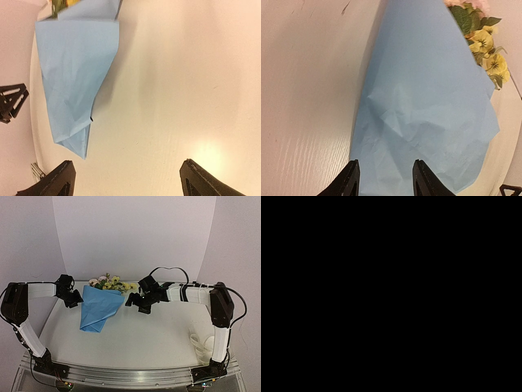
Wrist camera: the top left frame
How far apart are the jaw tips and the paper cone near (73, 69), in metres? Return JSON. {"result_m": 0.193}
